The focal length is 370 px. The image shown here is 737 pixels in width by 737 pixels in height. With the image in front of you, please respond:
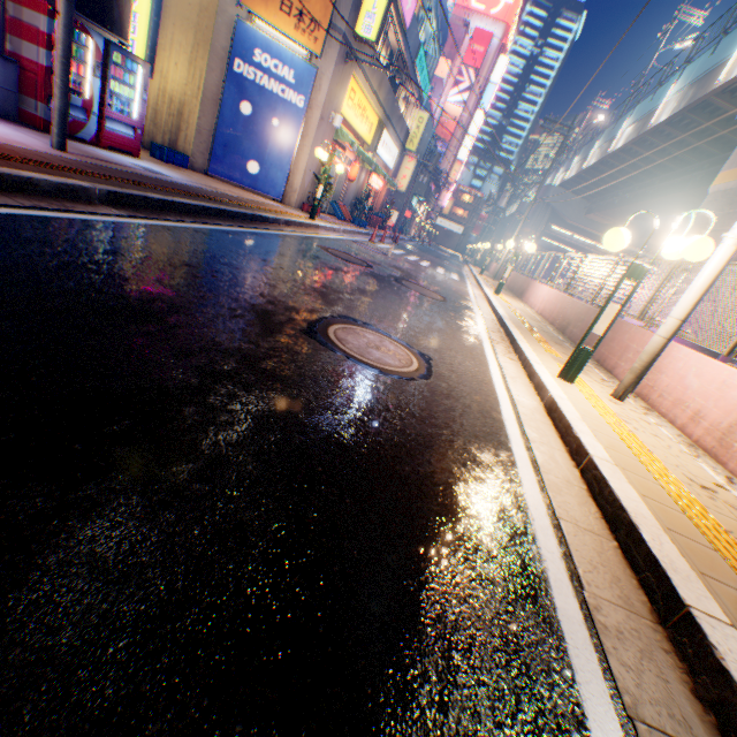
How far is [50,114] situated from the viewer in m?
7.13

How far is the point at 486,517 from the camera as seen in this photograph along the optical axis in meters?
2.10

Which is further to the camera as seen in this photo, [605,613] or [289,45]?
[289,45]

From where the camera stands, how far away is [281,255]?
656cm

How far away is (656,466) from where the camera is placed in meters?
3.35

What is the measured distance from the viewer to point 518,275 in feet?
65.1

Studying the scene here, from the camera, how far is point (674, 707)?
1.46 metres

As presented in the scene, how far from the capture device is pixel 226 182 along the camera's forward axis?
43.0 ft

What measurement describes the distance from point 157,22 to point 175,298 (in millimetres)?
13176

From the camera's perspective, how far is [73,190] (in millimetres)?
4488

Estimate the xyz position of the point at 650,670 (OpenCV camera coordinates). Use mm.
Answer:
(1199, 1287, 1569)

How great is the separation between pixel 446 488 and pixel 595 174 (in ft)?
108

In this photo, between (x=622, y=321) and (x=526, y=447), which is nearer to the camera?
(x=526, y=447)

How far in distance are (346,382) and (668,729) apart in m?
2.39

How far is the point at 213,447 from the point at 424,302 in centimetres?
663

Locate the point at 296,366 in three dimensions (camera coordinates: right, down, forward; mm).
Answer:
(-563, -14, 2885)

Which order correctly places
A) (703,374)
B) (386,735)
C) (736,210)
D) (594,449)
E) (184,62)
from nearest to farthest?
1. (386,735)
2. (594,449)
3. (703,374)
4. (736,210)
5. (184,62)

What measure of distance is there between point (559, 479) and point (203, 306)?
10.7 feet

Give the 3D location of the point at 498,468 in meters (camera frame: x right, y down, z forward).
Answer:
(0.94, 0.72, 2.67)

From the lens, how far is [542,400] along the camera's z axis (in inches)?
173

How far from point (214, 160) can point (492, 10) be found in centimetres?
5873

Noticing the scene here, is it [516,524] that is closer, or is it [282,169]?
[516,524]

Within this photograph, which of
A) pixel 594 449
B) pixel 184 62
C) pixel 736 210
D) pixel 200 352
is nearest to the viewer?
pixel 200 352
